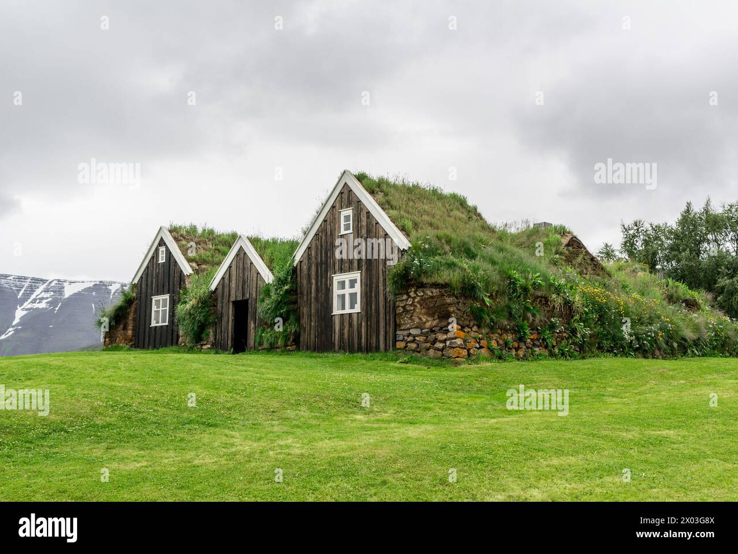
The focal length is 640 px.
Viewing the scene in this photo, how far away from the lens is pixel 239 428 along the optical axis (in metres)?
13.1

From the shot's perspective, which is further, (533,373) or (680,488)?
(533,373)

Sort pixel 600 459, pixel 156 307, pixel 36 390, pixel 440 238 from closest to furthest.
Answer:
pixel 600 459 < pixel 36 390 < pixel 440 238 < pixel 156 307

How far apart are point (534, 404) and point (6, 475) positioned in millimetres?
11692

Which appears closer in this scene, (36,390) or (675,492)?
(675,492)

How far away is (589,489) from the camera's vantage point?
857cm

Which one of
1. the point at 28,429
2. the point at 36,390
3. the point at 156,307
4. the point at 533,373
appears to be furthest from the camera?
the point at 156,307

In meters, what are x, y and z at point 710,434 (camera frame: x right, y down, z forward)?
(6.32, 2.92, 11.90)

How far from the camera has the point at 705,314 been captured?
32.5m

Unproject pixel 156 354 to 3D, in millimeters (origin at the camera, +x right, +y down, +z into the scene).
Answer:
(-8350, 3057, 25216)

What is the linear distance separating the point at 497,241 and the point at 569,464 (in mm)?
20556

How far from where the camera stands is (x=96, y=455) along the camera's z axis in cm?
1095

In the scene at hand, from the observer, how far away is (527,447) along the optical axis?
10.8 metres

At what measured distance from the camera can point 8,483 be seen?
913 cm

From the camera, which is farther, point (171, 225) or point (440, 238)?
point (171, 225)

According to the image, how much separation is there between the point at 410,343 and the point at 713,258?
39.3m

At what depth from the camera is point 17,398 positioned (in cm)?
1377

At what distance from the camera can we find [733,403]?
581 inches

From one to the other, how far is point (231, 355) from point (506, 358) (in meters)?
12.1

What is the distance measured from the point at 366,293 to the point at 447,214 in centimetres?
745

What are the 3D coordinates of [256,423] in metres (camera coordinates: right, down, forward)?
(-2.38, 3.10, 13.56)

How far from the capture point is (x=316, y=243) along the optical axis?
28303mm

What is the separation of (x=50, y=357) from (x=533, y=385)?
16417 millimetres
